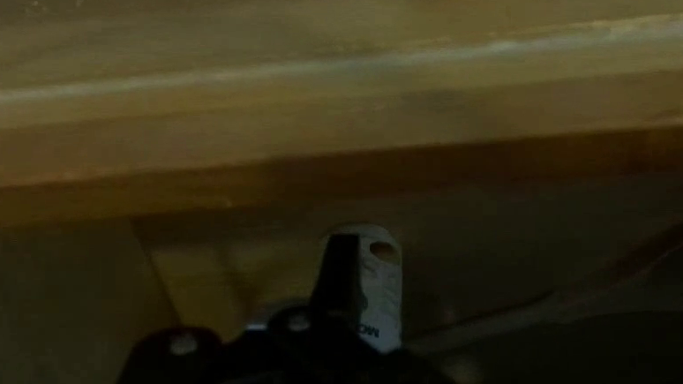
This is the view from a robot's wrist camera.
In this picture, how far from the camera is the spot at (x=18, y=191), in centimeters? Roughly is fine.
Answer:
The camera is 13 centimeters from the spot at (x=18, y=191).
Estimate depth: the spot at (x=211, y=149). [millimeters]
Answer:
Roughly 126 millimeters.
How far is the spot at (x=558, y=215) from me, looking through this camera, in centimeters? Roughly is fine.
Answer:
Roughly 29 centimeters from the viewpoint.
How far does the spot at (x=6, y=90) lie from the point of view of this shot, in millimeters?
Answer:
149 millimeters or so.
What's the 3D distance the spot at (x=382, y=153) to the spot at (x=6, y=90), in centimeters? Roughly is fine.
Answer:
approx 9 centimeters
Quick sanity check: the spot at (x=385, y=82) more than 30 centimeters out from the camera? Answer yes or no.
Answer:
No
